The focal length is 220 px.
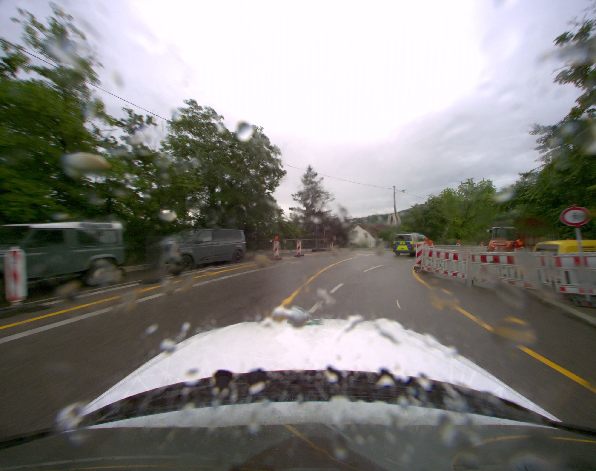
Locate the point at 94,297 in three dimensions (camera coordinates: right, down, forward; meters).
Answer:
(-5.24, 1.58, 5.62)

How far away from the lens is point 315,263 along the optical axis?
12.3 m

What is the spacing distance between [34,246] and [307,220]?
2584cm

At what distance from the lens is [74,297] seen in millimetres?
5752

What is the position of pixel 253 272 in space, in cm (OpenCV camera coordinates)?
(-201, 159, 928)

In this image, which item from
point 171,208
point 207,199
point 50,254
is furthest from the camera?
point 207,199

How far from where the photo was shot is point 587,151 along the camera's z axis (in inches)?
294

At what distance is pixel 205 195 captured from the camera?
73.5ft

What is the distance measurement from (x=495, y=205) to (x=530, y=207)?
5.00 ft

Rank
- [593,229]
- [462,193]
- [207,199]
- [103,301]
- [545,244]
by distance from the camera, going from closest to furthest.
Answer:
[103,301] < [545,244] < [593,229] < [207,199] < [462,193]

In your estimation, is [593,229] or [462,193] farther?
[462,193]

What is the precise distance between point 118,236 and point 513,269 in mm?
12532

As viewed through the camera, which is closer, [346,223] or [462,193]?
[346,223]

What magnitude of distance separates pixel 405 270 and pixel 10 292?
12164 millimetres

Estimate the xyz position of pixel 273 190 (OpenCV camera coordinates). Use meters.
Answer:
(-2.78, -4.22, 21.83)

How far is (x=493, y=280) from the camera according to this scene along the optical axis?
7.04m

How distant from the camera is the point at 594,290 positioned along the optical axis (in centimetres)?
512

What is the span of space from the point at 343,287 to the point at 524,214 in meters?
14.4

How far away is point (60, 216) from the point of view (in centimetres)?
892

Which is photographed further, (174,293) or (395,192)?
(395,192)

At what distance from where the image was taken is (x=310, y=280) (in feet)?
25.5

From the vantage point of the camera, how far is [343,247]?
28.9 meters

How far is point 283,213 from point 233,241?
41.9ft
